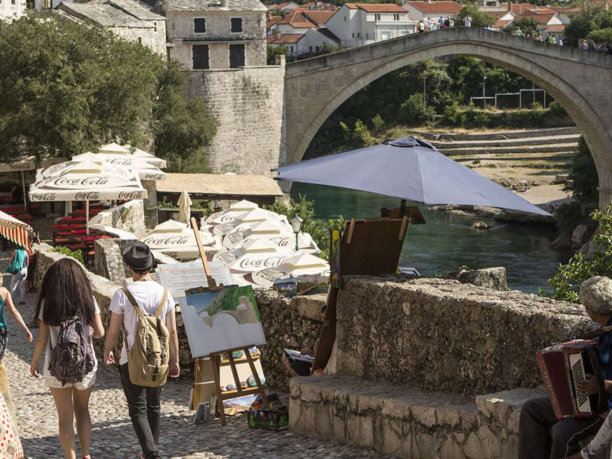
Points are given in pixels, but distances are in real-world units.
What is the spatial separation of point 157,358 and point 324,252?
17.0 m

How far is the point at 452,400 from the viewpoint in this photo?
628 cm

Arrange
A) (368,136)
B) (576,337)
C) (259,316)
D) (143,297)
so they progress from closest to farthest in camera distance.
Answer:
(576,337)
(143,297)
(259,316)
(368,136)

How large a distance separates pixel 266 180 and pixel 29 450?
2170cm

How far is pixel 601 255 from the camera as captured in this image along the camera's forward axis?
607 inches

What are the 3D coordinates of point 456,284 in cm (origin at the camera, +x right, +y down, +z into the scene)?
(88, 32, 692)

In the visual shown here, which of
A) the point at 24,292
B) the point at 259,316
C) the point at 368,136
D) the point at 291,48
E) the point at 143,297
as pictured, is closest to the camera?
the point at 143,297

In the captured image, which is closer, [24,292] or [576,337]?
[576,337]

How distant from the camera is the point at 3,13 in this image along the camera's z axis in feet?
129

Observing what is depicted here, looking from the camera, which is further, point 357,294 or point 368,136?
point 368,136

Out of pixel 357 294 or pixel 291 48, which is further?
pixel 291 48

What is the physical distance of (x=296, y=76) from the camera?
38.9 meters

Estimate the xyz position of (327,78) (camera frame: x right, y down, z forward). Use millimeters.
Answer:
(722, -4985, 39215)

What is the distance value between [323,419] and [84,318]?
1.63m

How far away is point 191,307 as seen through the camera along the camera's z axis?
7883 millimetres

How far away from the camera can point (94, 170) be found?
1784 cm

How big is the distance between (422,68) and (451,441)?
2383 inches

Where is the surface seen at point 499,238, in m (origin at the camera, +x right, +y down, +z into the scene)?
(6.79, 0.31, 41.39)

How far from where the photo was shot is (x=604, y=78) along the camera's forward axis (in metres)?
40.9

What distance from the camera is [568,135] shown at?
59.4 m

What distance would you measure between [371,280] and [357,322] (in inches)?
11.5

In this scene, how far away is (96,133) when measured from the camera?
27.2 m

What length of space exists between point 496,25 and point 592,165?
97.1 feet
